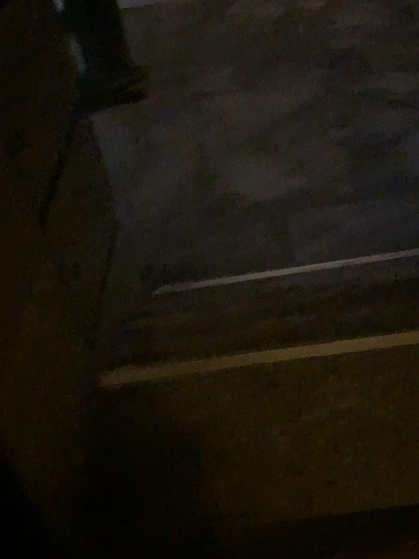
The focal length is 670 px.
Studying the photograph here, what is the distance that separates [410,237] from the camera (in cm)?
357

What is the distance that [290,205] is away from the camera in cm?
409

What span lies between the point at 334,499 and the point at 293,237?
2.37 metres

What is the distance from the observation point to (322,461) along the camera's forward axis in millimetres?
1651

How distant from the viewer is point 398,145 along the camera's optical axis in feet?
14.6

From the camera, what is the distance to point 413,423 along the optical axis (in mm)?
1691

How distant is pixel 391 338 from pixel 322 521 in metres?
0.64

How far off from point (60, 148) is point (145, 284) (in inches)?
52.8

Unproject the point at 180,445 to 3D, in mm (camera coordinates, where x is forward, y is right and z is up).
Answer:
(1774, -76, -434)

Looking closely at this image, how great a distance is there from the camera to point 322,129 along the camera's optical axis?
485 cm

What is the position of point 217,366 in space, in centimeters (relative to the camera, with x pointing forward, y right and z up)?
(199, 3, -26)

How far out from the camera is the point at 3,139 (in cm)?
163

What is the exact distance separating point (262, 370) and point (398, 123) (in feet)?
10.9

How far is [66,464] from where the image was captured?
170cm

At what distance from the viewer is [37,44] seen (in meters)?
2.08

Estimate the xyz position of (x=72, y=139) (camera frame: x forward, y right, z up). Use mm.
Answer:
(2388, -483, 495)

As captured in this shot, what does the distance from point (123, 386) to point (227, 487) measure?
50 centimetres

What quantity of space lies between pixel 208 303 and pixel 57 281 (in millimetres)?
1064
